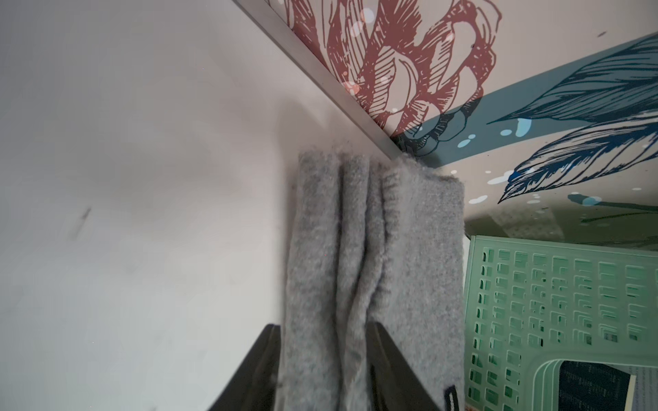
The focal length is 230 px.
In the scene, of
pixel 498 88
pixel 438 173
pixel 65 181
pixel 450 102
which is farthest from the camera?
pixel 438 173

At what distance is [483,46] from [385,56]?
0.251 feet

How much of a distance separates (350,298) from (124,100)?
16.5cm

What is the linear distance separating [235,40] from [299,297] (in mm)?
161

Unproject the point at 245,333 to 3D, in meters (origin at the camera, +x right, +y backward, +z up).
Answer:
(-0.052, -0.152, -0.082)

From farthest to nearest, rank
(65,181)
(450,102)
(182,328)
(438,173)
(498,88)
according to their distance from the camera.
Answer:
1. (438,173)
2. (450,102)
3. (498,88)
4. (182,328)
5. (65,181)

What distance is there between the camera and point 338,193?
15.6 centimetres

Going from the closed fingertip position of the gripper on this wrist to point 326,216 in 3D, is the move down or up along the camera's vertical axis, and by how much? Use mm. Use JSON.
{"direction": "up", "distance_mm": 41}

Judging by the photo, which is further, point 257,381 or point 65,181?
point 65,181

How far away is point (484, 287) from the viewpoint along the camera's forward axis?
1.193 ft

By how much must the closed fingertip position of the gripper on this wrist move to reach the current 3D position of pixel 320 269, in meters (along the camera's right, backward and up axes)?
(-0.004, -0.062, 0.007)

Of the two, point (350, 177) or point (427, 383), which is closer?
point (350, 177)

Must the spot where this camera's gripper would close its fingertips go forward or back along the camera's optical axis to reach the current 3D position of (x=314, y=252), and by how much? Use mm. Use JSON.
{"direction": "forward", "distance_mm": 56}

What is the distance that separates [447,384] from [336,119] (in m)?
0.278

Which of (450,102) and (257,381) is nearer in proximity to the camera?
(257,381)

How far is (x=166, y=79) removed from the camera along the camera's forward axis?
12.4 cm

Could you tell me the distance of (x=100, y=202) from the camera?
10.8 cm

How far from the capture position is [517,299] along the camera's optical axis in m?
0.331

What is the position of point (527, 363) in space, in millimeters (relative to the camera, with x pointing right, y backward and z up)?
(265, -301, -200)

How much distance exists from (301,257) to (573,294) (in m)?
0.373

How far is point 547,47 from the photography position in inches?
6.82

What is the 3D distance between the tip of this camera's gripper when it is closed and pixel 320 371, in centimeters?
8.2

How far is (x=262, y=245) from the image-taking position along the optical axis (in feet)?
0.526

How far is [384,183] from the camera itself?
16.1 centimetres

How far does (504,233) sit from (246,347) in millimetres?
519

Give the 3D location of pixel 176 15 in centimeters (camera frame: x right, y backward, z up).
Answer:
(-8.2, -12.7, 9.6)

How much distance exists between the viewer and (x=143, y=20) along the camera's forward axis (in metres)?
0.118
